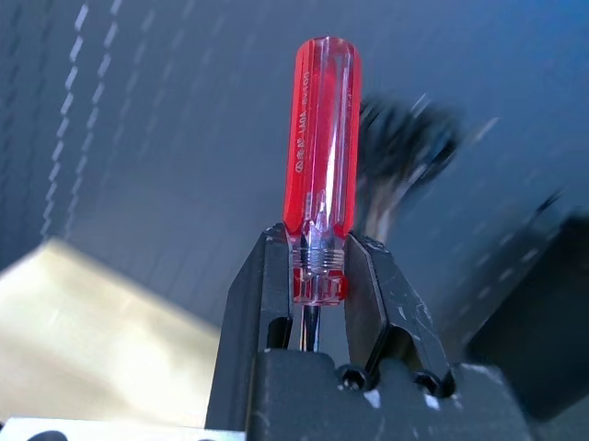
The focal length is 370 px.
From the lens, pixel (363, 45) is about 23.1cm away.
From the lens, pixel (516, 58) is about 22.1cm away.
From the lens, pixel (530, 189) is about 25.8cm away.
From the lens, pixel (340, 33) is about 23.0cm away.
